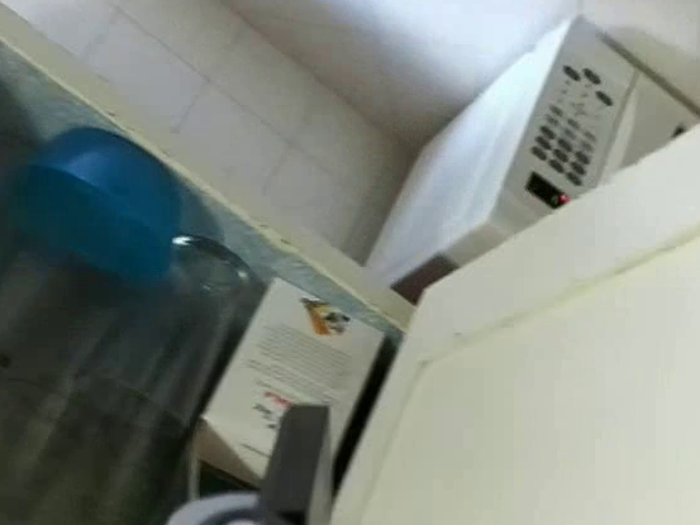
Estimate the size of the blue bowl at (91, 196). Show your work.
Real span: about 10.7 cm
Edge pixels: (16, 172), (179, 224)
Span in the image = sqrt((179 - 16)^2 + (224 - 172)^2) = 171 px
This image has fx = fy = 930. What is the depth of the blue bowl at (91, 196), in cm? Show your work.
Depth = focal length * real span / span in the image = 930 * 10.7 / 171 = 58.2 cm
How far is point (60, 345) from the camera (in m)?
0.747
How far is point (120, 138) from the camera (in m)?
0.616
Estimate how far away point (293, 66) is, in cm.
104.5
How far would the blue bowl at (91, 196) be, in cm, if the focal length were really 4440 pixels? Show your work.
Depth = focal length * real span / span in the image = 4440 * 10.7 / 171 = 277.8 cm
